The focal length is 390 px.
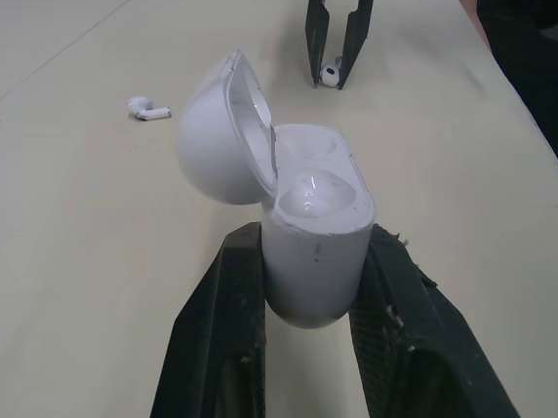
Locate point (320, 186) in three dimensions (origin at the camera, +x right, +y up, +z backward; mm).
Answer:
(8, 4, -71)

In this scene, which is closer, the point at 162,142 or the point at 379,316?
the point at 379,316

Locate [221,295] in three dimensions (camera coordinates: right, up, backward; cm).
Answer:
(-0.9, -1.4, -6.4)

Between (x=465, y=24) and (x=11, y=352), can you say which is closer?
(x=11, y=352)

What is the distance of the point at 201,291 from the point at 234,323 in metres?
0.011

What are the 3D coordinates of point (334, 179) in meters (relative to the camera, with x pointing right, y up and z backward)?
(0.010, 0.006, -0.073)

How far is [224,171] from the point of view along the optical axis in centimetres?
6.5

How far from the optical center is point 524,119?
245 mm

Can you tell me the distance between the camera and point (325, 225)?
6.5cm

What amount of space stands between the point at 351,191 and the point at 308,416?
0.066 m

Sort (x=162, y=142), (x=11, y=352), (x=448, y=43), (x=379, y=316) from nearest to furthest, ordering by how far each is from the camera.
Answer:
1. (x=379, y=316)
2. (x=11, y=352)
3. (x=162, y=142)
4. (x=448, y=43)

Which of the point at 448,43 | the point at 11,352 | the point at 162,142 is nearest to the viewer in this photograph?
the point at 11,352

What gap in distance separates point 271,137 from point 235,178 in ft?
0.067

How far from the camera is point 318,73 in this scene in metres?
0.261

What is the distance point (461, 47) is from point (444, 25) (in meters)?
0.046

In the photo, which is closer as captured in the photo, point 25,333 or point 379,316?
point 379,316

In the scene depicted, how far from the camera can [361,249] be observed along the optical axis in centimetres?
6.9

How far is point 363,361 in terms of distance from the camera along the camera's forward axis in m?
0.075

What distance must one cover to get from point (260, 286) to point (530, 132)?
0.241m

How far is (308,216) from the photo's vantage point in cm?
6.7

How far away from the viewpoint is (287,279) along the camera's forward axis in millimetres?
70

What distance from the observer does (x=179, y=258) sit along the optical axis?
0.165m

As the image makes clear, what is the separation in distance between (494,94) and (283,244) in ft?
0.863
